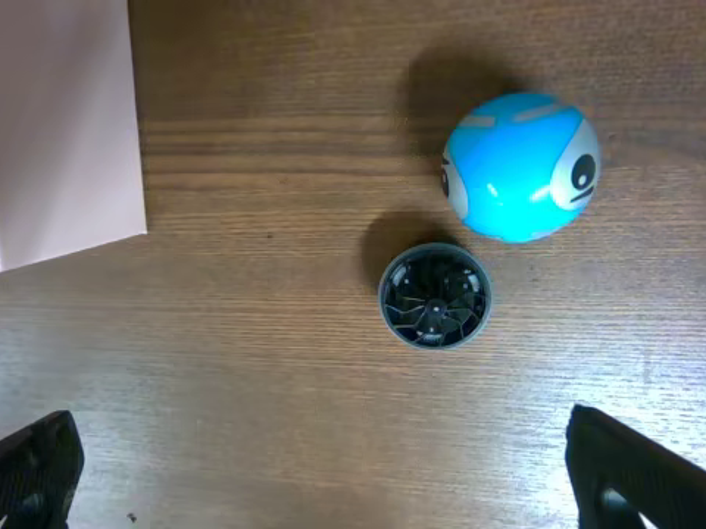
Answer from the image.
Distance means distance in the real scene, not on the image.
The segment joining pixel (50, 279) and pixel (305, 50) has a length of 8 inches.
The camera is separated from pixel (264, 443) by 11 inches.
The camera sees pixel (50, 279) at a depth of 11 inches.
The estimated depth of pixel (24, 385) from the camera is 11 inches.
